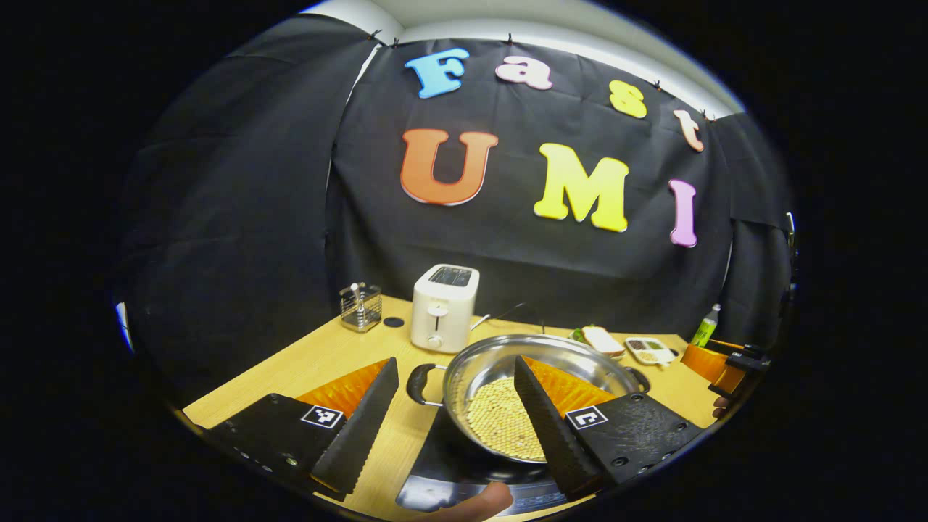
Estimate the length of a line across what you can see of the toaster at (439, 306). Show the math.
True span ≈ 12.1 cm
Edge pixels: (412, 302), (472, 312)
Span in the image = sqrt((472 - 412)^2 + (312 - 302)^2) = 61 px
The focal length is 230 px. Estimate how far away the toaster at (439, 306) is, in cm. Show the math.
Depth = focal length * true span / span in the image = 230 * 12.1 / 61 = 45.6 cm
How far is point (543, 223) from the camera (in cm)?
69.0
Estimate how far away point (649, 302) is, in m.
0.616
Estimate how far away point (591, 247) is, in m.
0.667
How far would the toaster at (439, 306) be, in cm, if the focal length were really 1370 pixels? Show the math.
Depth = focal length * true span / span in the image = 1370 * 12.1 / 61 = 271.8 cm
